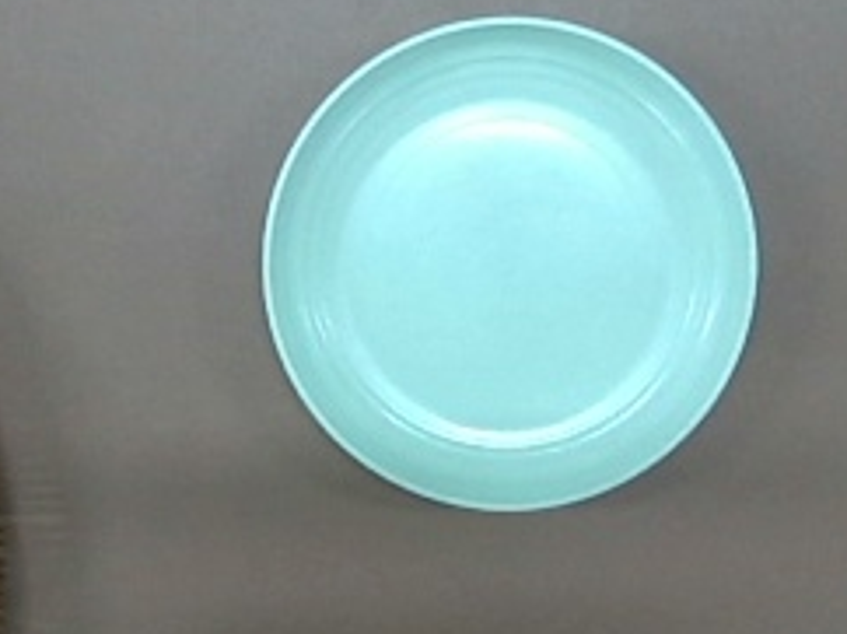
camera to the mint-green plate at x=509, y=229 distance pls
(in mm)
558
Edge to edge, how wide is the mint-green plate at x=509, y=229, in mm?
197
